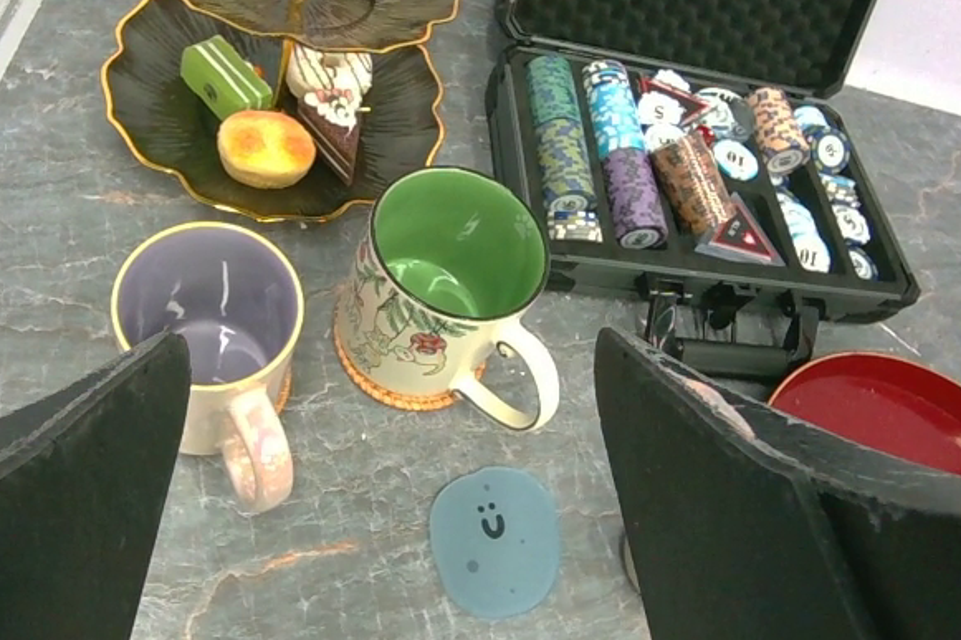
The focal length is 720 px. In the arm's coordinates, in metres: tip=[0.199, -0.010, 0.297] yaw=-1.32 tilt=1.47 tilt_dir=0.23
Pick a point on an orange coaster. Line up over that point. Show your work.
Orange coaster: at (409, 404)
Going straight down, the gripper lands at: (266, 580)
Gap right in the picture ≈ 0.080 m
Gap up in the picture ≈ 0.106 m
Picture right, in the arm's axes = (cos(yaw), sin(yaw)) = (cos(-1.32), sin(-1.32)) = (0.248, -0.969)
Picture up, in the arm's axes = (-sin(yaw), cos(yaw)) = (0.969, 0.248)
Move = gap right × picture right + gap up × picture up = 0.080 × (0.248, -0.969) + 0.106 × (0.969, 0.248) = (0.123, -0.051) m
New position = tip + move = (0.199, -0.010) + (0.123, -0.051) = (0.322, -0.061) m
Distance to move = √(0.123² + (-0.051)²) = 0.133 m
Lined up before the move (within 0.02 m)? 0.133 ≥ 0.02, so no
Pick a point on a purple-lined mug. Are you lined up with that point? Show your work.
Purple-lined mug: at (209, 288)
Going straight down, the gripper lands at: (266, 580)
Gap right in the picture ≈ -0.049 m
Gap up in the picture ≈ 0.131 m
Picture right, in the arm's axes = (cos(yaw), sin(yaw)) = (cos(-1.32), sin(-1.32)) = (0.248, -0.969)
Picture up, in the arm's axes = (-sin(yaw), cos(yaw)) = (0.969, 0.248)
Move = gap right × picture right + gap up × picture up = -0.049 × (0.248, -0.969) + 0.131 × (0.969, 0.248) = (0.115, 0.080) m
New position = tip + move = (0.199, -0.010) + (0.115, 0.080) = (0.314, 0.070) m
Distance to move = √(0.115² + 0.080²) = 0.140 m
Lined up (within 0.02 m)? 0.140 ≥ 0.02, so no
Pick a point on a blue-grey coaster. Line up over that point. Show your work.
Blue-grey coaster: at (497, 541)
Going straight down, the gripper lands at: (266, 580)
Gap right in the picture ≈ 0.135 m
Gap up in the picture ≈ 0.025 m
Picture right, in the arm's axes = (cos(yaw), sin(yaw)) = (cos(-1.32), sin(-1.32)) = (0.248, -0.969)
Picture up, in the arm's axes = (-sin(yaw), cos(yaw)) = (0.969, 0.248)
Move = gap right × picture right + gap up × picture up = 0.135 × (0.248, -0.969) + 0.025 × (0.969, 0.248) = (0.058, -0.125) m
New position = tip + move = (0.199, -0.010) + (0.058, -0.125) = (0.257, -0.135) m
Distance to move = √(0.058² + (-0.125)²) = 0.138 m
Lined up before the move (within 0.02 m)? 0.138 ≥ 0.02, so no
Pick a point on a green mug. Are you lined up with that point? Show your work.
Green mug: at (447, 277)
Going straight down, the gripper lands at: (266, 580)
Gap right in the picture ≈ 0.102 m
Gap up in the picture ≈ 0.191 m
Picture right, in the arm's axes = (cos(yaw), sin(yaw)) = (cos(-1.32), sin(-1.32)) = (0.248, -0.969)
Picture up, in the arm's axes = (-sin(yaw), cos(yaw)) = (0.969, 0.248)
Move = gap right × picture right + gap up × picture up = 0.102 × (0.248, -0.969) + 0.191 × (0.969, 0.248) = (0.210, -0.051) m
New position = tip + move = (0.199, -0.010) + (0.210, -0.051) = (0.409, -0.061) m
Distance to move = √(0.210² + (-0.051)²) = 0.216 m
Lined up (within 0.02 m)? 0.216 ≥ 0.02, so no
